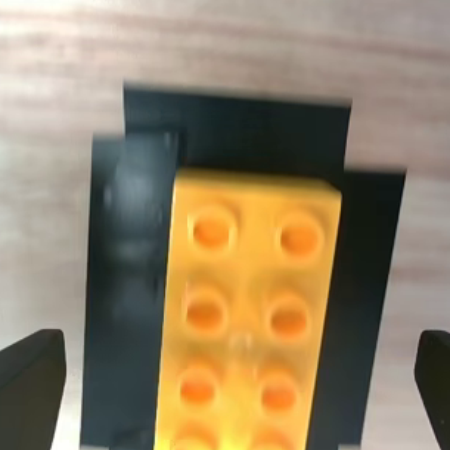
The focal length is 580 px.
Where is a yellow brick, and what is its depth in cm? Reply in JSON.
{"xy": [251, 254], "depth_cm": 11.6}
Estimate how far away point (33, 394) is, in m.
0.089
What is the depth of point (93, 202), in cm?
13.6
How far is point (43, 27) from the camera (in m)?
0.126
